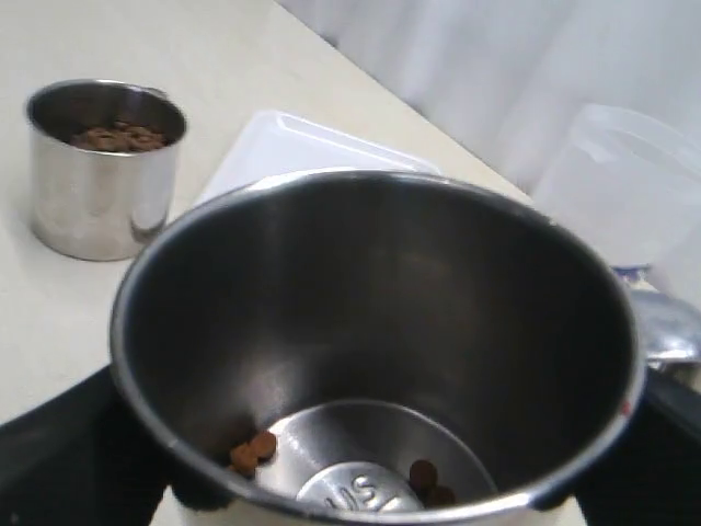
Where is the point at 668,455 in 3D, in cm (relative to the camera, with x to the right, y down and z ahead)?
(4.4, 3.0, 7.6)

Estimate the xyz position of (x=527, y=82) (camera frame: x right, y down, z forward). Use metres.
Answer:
(0.187, -0.167, 0.572)

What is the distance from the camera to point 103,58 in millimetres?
531

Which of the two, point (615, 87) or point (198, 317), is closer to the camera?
point (198, 317)

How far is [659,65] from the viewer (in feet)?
1.57

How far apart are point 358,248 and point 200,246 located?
36 millimetres

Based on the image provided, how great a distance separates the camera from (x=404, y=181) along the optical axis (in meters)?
0.12

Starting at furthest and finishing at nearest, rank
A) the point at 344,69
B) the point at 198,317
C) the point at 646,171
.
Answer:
the point at 344,69
the point at 646,171
the point at 198,317

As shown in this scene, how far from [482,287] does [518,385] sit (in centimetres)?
2.1

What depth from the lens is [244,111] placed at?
543 mm

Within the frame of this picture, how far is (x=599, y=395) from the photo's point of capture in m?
0.09

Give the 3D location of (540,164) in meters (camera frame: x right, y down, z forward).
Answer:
(0.206, -0.082, 0.585)

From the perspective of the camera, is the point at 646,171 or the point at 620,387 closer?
the point at 620,387

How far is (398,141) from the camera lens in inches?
23.86

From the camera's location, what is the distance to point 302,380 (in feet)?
0.43

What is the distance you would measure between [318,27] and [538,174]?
16.05 inches

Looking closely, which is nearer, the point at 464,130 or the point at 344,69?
the point at 464,130

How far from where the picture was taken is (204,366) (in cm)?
11.1

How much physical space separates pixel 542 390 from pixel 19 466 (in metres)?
0.09

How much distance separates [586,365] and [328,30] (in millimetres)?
765

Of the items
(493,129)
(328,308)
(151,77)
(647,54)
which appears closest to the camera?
(328,308)

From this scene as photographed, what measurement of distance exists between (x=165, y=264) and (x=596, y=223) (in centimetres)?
23.9

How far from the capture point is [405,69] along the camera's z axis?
27.17 inches
